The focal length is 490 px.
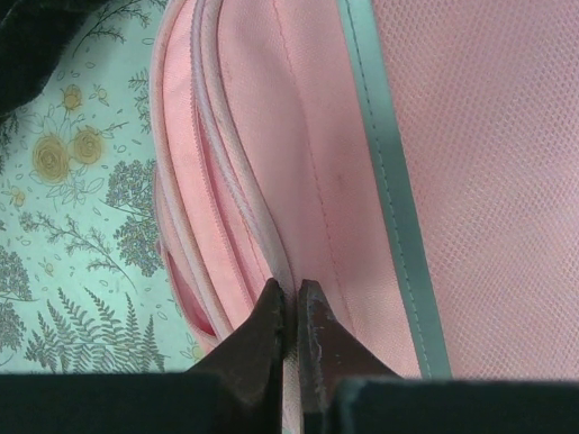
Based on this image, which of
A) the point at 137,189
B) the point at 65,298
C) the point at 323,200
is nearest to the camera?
the point at 323,200

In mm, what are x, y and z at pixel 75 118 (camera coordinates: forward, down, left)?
(383, -77, 167)

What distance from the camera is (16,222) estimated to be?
0.425m

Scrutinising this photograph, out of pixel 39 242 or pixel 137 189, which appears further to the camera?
pixel 39 242

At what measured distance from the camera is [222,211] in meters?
0.157

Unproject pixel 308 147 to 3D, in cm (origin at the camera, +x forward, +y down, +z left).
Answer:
(15.7, -2.2, -0.6)

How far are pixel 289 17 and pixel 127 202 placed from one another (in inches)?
10.46

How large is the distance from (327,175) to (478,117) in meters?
0.053

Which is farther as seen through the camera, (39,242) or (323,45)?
(39,242)

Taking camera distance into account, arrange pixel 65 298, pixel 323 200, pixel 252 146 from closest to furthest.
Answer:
pixel 252 146, pixel 323 200, pixel 65 298

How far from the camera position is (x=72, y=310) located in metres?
0.417

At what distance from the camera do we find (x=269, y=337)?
0.312 feet

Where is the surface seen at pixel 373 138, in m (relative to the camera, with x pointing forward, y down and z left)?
(0.158, -0.025, -0.027)

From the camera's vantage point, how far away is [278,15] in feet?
0.485

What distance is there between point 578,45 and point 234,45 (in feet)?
0.372

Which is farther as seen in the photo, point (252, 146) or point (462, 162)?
point (462, 162)

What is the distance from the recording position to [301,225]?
0.493ft

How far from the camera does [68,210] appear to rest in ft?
1.316

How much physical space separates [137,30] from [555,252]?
1.010 feet

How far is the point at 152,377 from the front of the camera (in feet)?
0.113

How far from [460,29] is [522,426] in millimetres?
146

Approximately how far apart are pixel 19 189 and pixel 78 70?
12.0 centimetres

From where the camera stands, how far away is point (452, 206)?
167mm
